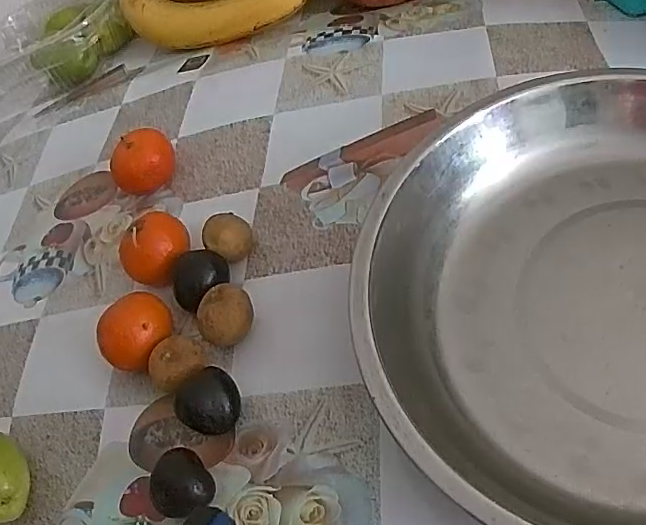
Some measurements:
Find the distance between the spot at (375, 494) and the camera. roughly 20.5 cm
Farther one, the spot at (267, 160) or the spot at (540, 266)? the spot at (267, 160)
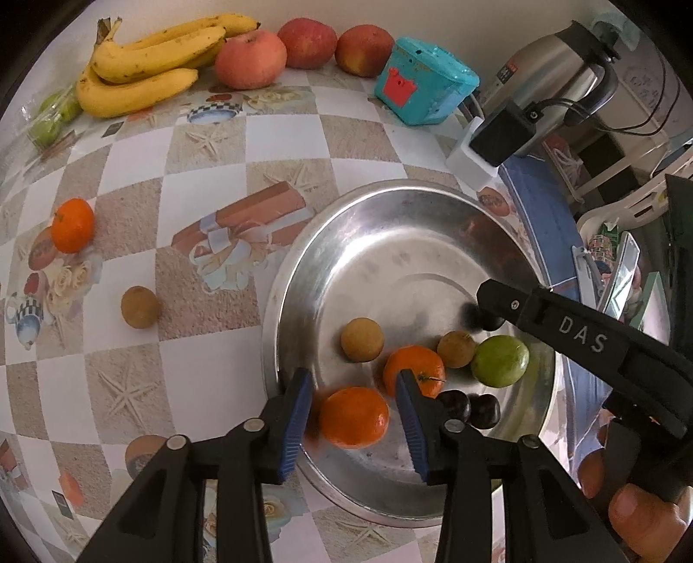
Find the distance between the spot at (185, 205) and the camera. roughly 15.0 cm
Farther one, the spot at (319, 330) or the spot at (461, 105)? the spot at (461, 105)
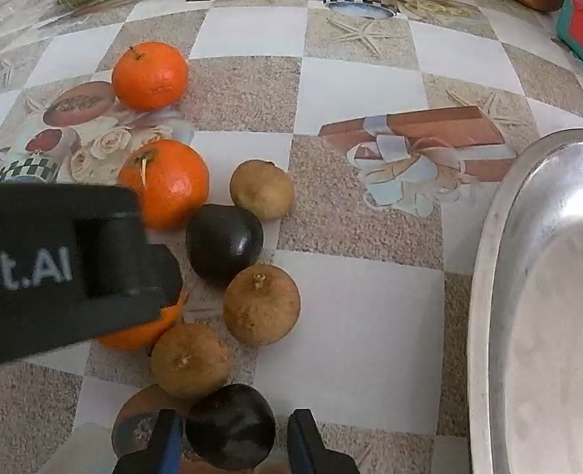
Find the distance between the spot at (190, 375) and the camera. roughly 10.8 cm
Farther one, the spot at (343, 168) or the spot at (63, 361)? the spot at (343, 168)
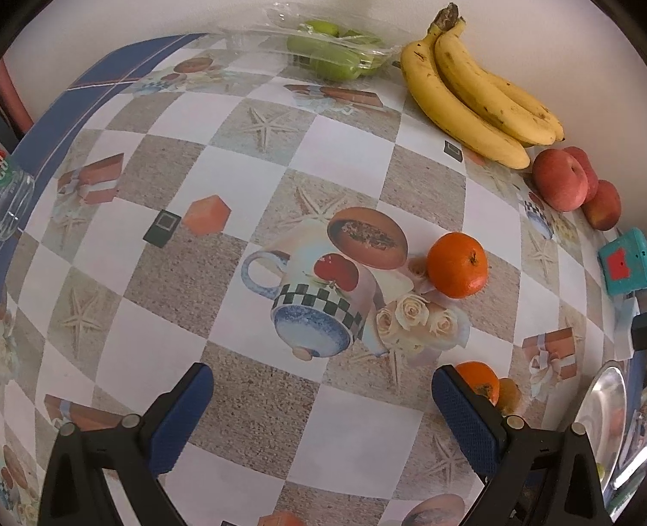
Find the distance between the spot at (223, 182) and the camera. roughly 16.5 cm
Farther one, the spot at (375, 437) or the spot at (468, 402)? the spot at (375, 437)
